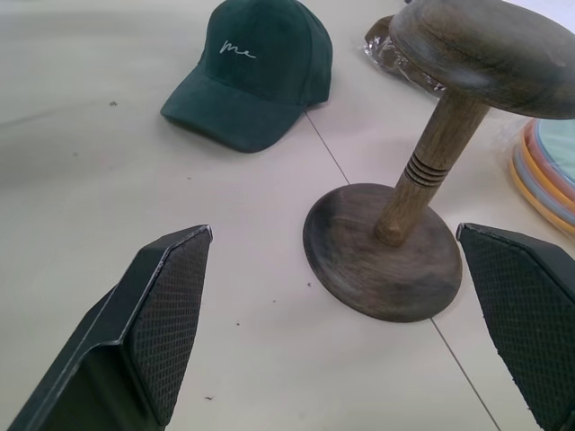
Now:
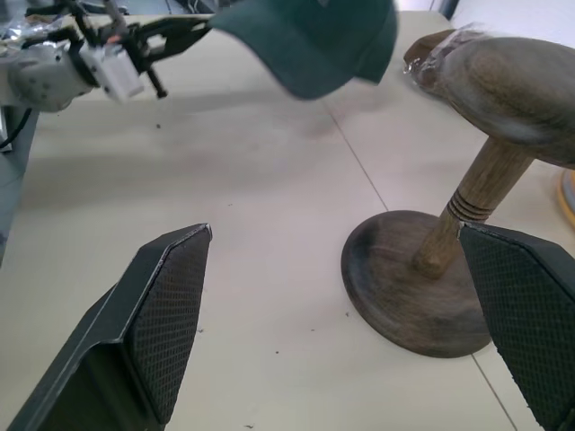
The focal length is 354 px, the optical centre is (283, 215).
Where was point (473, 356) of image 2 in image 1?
[432, 319]
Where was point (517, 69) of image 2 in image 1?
[464, 18]
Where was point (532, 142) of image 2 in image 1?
[479, 86]
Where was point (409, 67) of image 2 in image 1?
[369, 46]
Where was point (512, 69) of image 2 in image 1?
[460, 18]
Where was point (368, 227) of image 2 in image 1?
[330, 199]
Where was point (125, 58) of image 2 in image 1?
moved
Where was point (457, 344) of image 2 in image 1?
[418, 308]
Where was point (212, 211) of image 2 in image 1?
[168, 186]
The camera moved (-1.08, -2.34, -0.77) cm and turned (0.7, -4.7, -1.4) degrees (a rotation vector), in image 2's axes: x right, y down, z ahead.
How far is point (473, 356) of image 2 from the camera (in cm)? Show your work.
Match in image 1: (432, 319)
Lens distortion: small
With the camera's turn undone = (432, 319) rotated by (-0.7, 4.7, 1.4) degrees = (465, 332)
Disparity in y = 332 - 356 = -24 px
Pixels from centre = 332 - 215 = 117 px
Depth = (focal length * move down - pixels from centre * move ahead) / disparity = (354 * (-2.34) - 117 * (-0.77)) / (-24) = (-828.36 - (-90.09)) / (-24) = -738.27 / (-24) = 30.8 cm
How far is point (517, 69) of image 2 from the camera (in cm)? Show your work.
Match in image 1: (464, 18)
Lens distortion: small
With the camera's turn undone = (464, 18) rotated by (-0.7, 4.7, 1.4) degrees = (506, 19)
Disparity in y = 19 - 69 = -50 px
Pixels from centre = 19 - 215 = -196 px
Depth = (focal length * move down - pixels from centre * move ahead) / disparity = (354 * (-2.34) - (-196) * (-0.77)) / (-50) = (-828.36 - 150.92) / (-50) = -979.28 / (-50) = 19.6 cm
